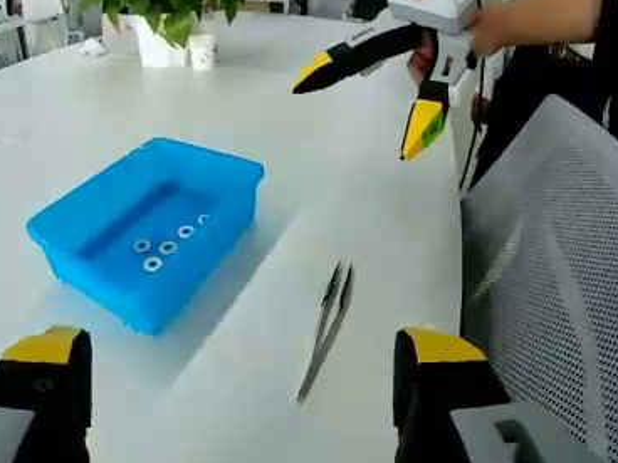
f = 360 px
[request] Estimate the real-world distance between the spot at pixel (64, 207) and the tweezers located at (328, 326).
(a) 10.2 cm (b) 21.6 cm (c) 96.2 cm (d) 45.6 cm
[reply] (b) 21.6 cm
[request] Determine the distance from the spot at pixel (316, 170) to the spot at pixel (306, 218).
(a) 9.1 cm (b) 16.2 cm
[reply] (a) 9.1 cm
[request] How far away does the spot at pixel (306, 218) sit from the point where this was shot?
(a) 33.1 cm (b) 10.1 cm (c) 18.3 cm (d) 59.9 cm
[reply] (a) 33.1 cm
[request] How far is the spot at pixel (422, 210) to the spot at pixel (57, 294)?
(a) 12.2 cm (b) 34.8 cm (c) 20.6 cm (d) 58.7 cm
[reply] (b) 34.8 cm
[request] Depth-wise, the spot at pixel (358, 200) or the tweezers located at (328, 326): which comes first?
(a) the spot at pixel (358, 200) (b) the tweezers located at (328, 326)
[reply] (b) the tweezers located at (328, 326)
